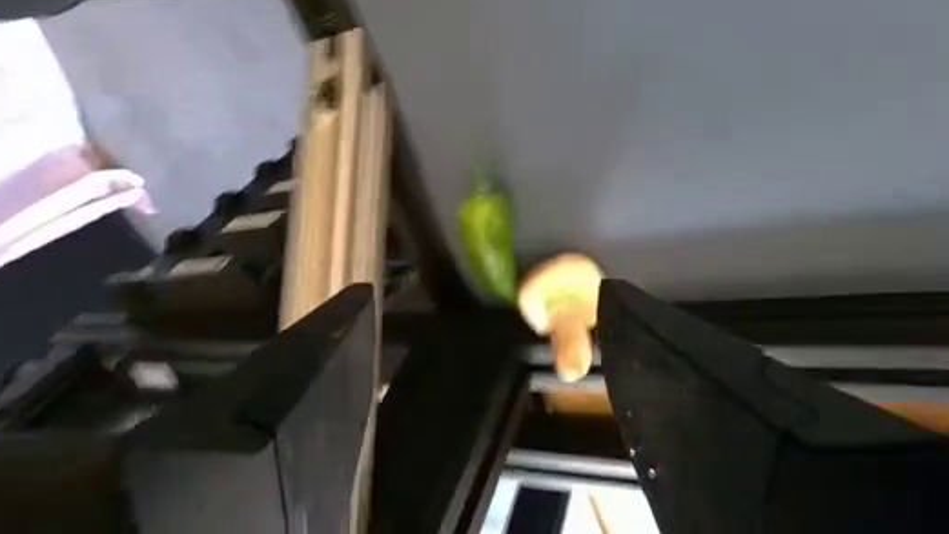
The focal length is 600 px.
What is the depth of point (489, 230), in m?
0.203
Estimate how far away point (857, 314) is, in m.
0.161
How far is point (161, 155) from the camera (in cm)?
139.3
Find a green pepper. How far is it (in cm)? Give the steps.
Location: (483, 215)
Edge pixels: (464, 242), (513, 238)
Apparent size = √((513 - 464)² + (242 - 238)²) = 49 px
Actual size ≈ 1.7 cm
Depth = focal length · actual size / apparent size = 600 · 1.7 / 49 = 20.8 cm
